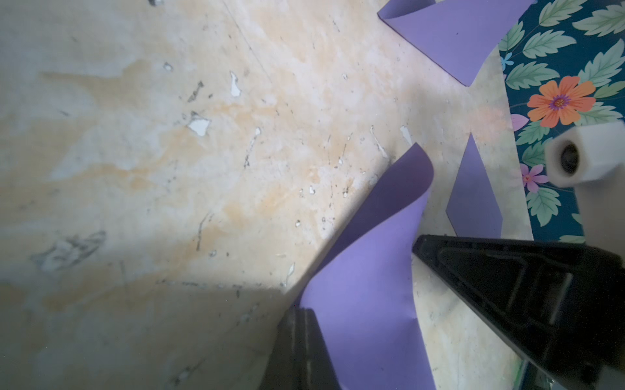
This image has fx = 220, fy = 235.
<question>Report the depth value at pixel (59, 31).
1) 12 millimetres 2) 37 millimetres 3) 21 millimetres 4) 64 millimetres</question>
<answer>4) 64 millimetres</answer>
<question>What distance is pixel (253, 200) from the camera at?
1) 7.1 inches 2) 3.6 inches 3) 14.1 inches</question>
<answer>2) 3.6 inches</answer>
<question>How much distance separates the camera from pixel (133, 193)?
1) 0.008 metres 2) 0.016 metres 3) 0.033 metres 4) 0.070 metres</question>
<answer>4) 0.070 metres</answer>
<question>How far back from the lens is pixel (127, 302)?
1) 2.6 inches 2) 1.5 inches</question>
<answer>1) 2.6 inches</answer>
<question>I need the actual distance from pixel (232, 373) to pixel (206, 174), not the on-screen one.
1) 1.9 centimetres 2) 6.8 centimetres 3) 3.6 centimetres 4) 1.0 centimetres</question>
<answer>2) 6.8 centimetres</answer>
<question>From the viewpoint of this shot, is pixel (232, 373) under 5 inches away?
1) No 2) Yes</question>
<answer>2) Yes</answer>
